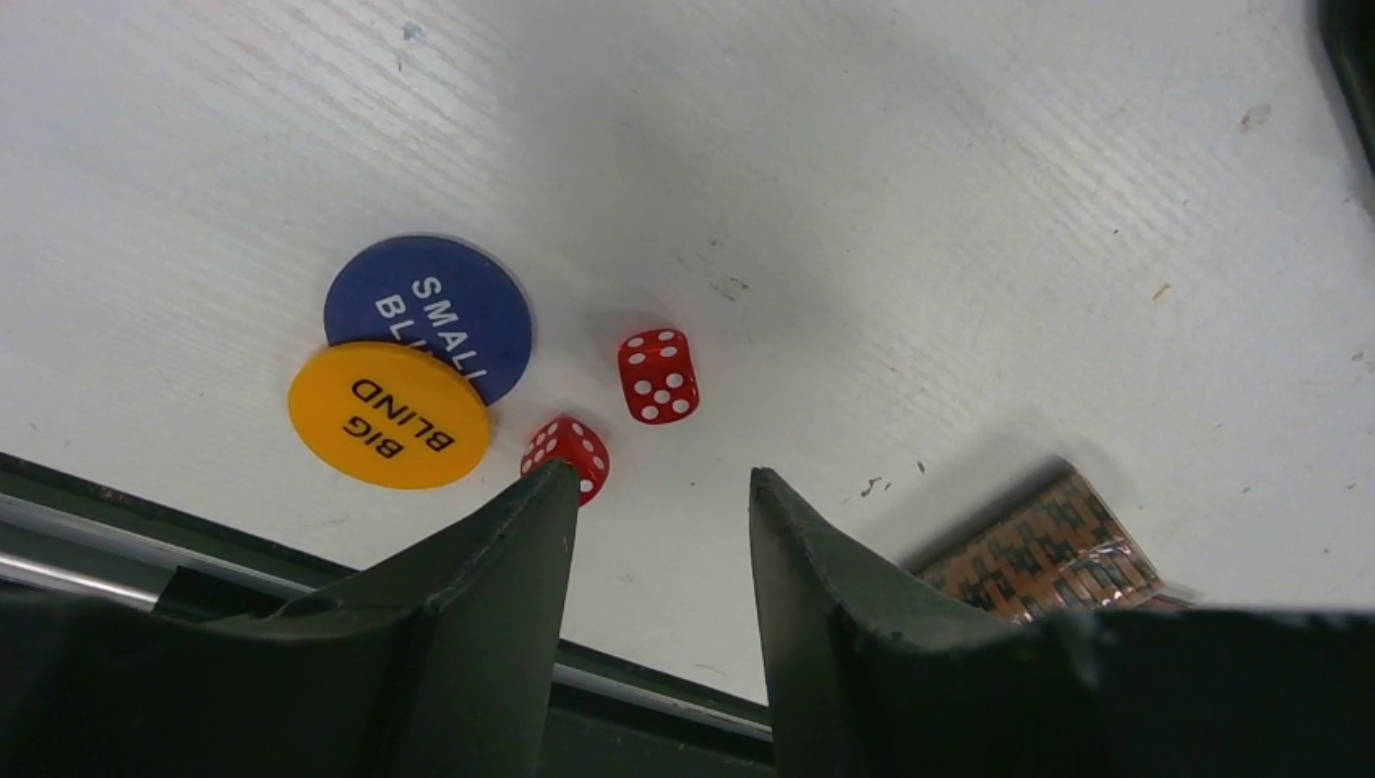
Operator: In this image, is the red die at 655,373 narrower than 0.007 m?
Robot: no
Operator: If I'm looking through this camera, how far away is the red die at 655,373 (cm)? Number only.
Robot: 16.7
